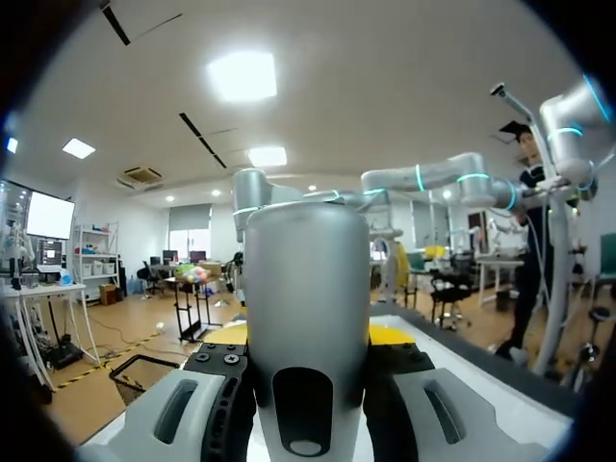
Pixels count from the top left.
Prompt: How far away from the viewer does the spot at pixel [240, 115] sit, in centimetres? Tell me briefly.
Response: The z-distance from the camera to the spot at pixel [240, 115] is 202.0 cm.

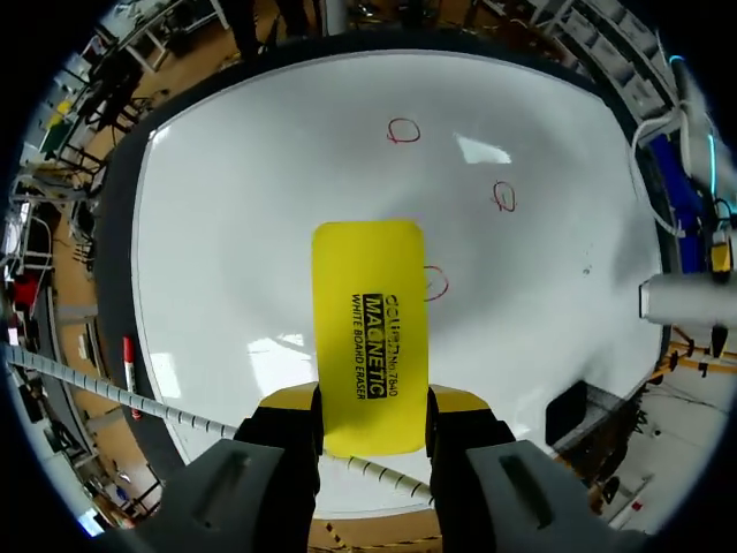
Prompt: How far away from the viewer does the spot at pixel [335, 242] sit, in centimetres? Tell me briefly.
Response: The z-distance from the camera to the spot at pixel [335, 242] is 9.5 cm.

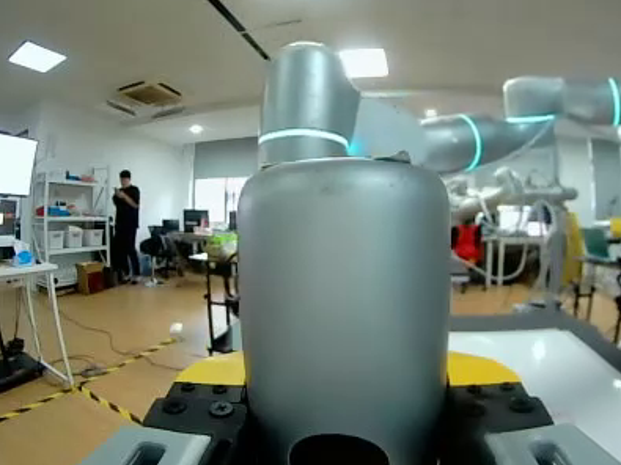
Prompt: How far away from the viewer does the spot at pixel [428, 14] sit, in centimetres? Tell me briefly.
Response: The z-distance from the camera to the spot at pixel [428, 14] is 211.9 cm.

